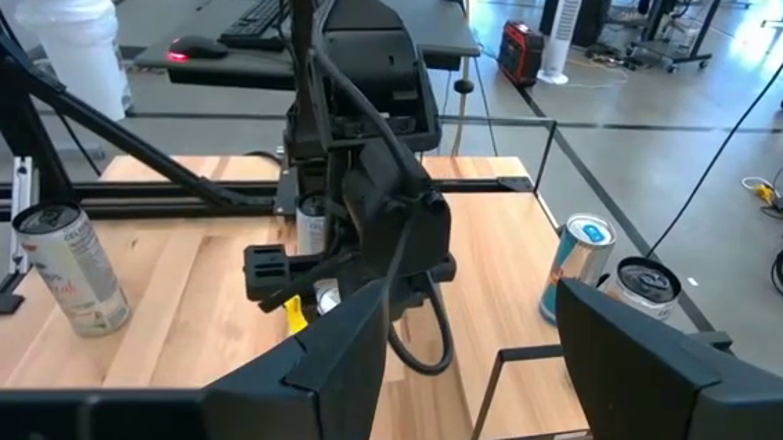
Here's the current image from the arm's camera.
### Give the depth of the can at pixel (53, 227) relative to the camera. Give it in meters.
0.425 meters, roughly.

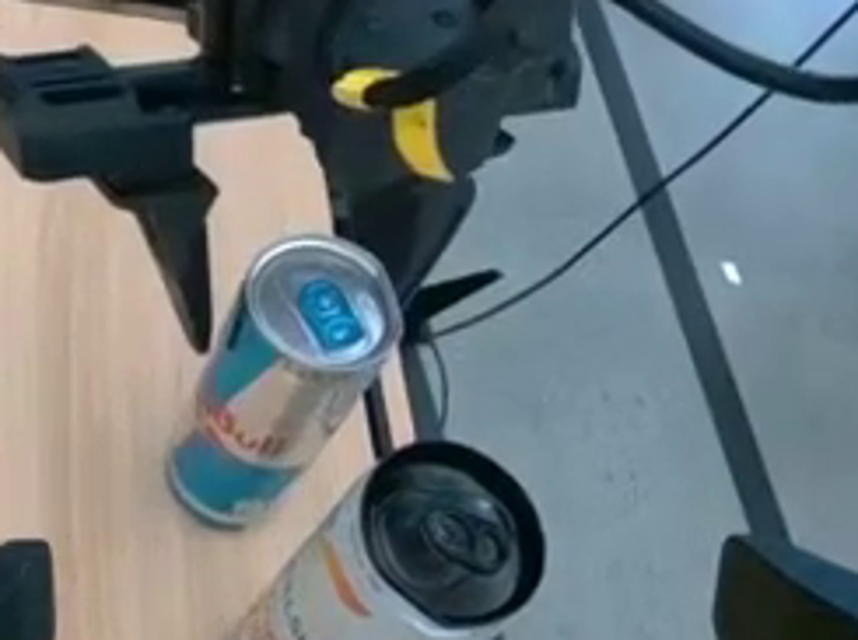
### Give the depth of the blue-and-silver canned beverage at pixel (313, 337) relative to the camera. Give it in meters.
0.360 meters, roughly.

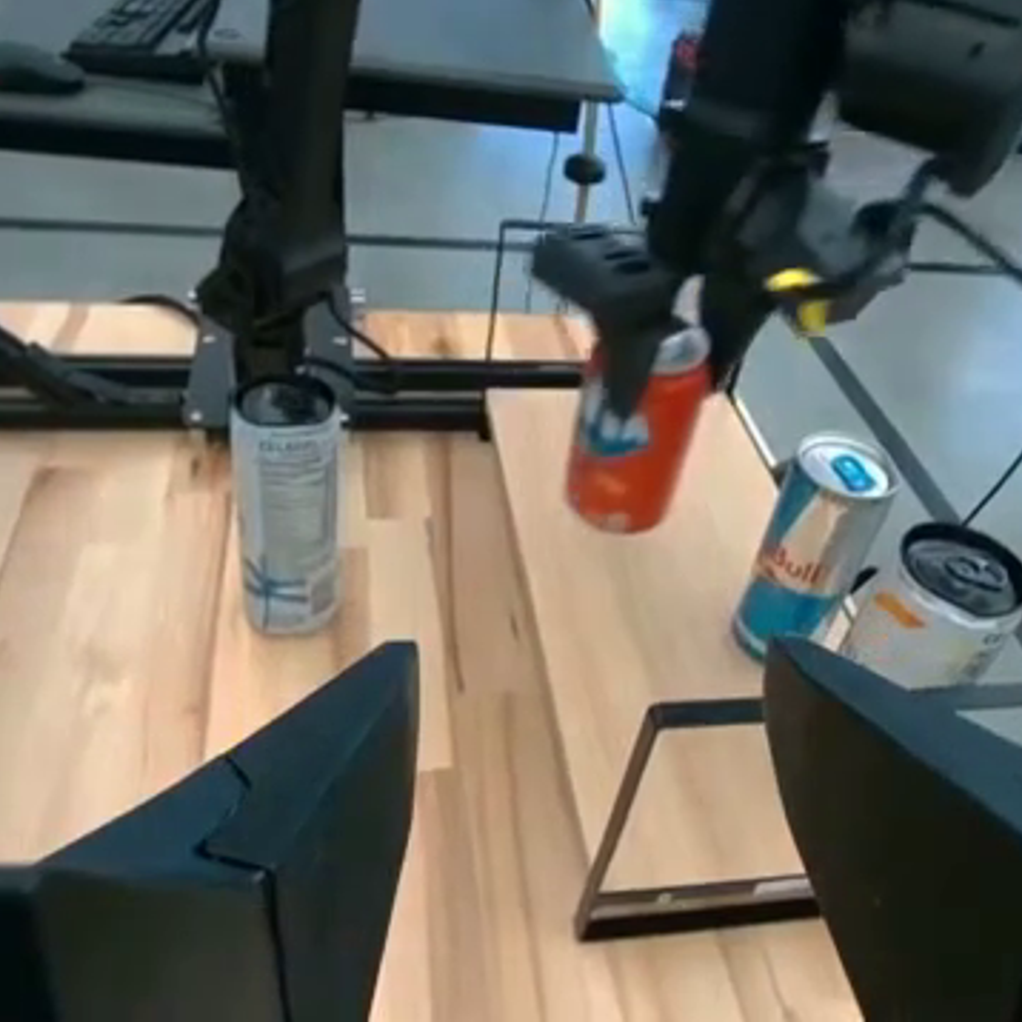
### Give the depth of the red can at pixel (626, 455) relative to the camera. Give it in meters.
0.497 meters, roughly.

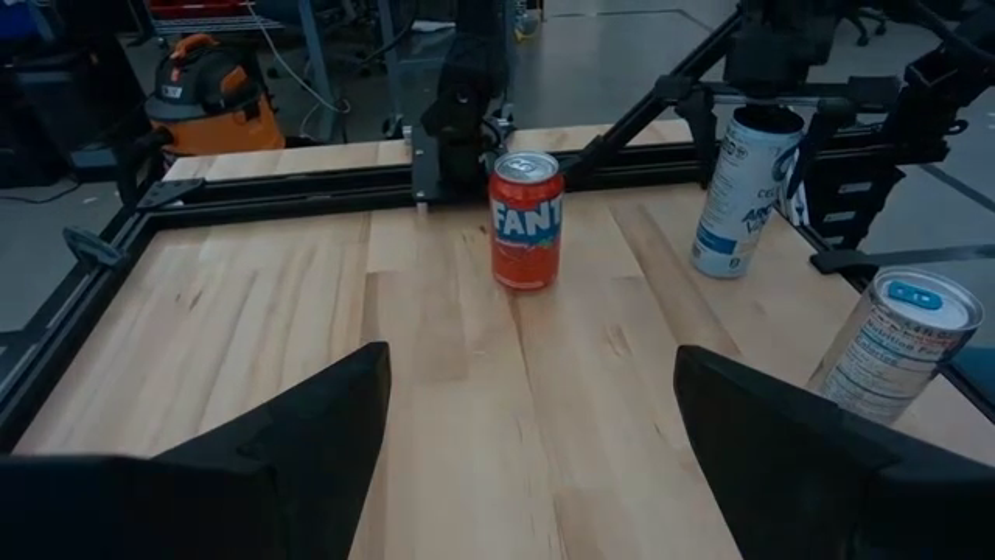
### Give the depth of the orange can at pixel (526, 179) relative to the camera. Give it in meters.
0.413 meters, roughly.

